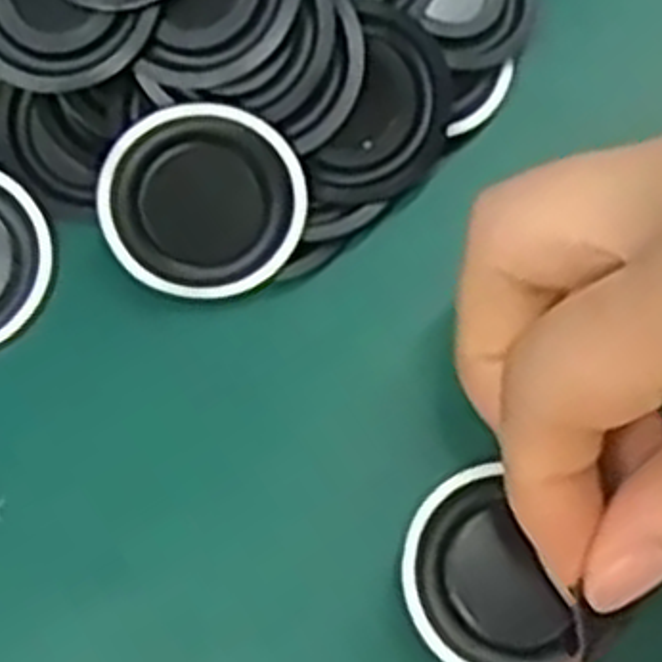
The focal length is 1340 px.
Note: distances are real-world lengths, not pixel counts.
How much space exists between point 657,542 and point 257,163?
0.322ft

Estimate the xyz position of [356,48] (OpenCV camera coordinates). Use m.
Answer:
(0.005, -0.053, 0.251)

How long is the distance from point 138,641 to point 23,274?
7.5cm

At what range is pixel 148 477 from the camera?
0.261m

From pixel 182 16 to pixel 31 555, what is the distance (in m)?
0.106

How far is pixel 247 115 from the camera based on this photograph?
0.817ft

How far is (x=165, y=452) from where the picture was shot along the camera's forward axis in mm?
261

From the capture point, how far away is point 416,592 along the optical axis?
238mm

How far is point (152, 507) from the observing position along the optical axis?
0.853 feet

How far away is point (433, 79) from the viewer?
25.9 centimetres

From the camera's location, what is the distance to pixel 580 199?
21.2 cm

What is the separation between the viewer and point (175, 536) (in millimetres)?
259

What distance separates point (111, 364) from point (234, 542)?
4.2 centimetres

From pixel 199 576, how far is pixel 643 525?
85 mm

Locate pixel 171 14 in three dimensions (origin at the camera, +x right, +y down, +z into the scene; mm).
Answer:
(-30, -59, 244)

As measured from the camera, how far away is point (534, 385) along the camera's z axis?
210 mm

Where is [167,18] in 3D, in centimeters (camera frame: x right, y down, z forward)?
(-3.0, -5.8, 24.4)
